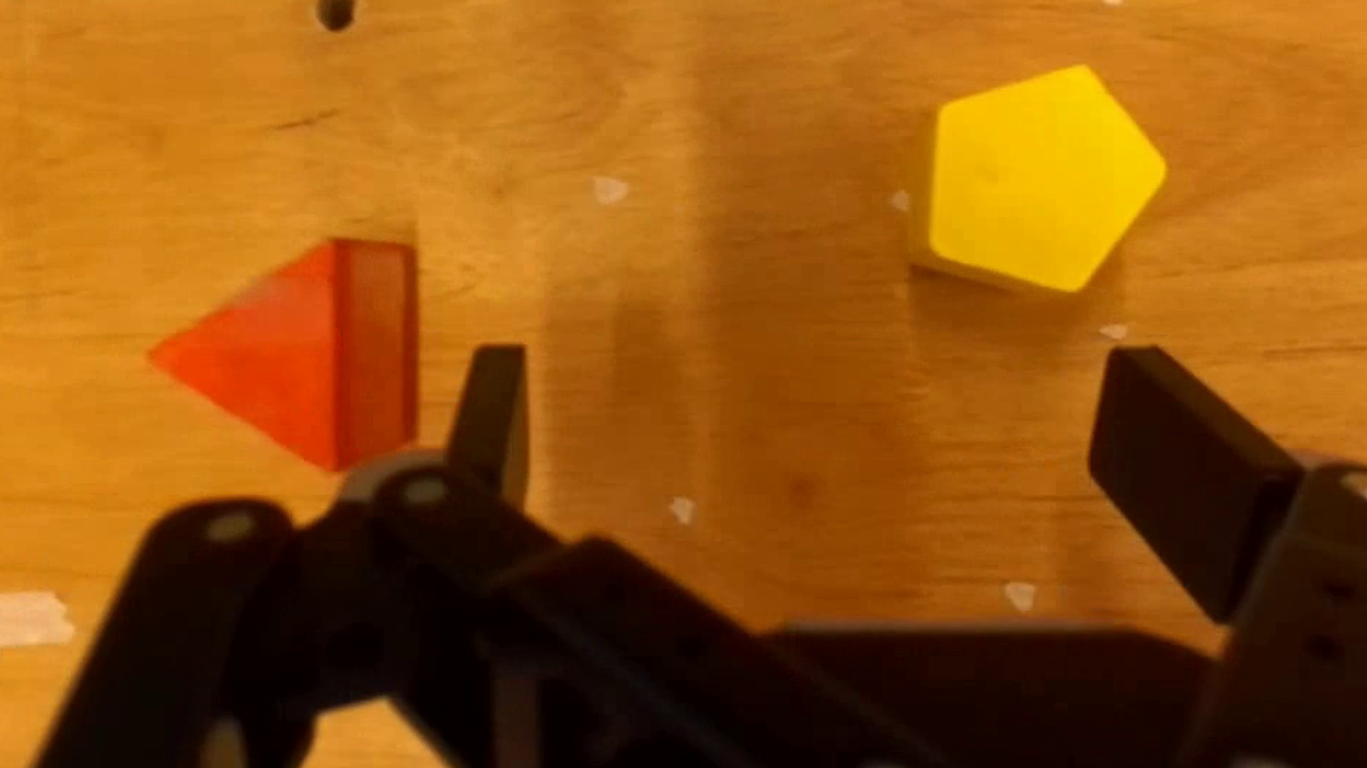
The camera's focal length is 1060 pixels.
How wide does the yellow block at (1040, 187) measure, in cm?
3.9cm
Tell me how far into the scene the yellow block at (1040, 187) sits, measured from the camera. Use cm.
18.3cm
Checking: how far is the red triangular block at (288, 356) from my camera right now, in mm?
205mm
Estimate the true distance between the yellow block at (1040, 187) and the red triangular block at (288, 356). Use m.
0.142m
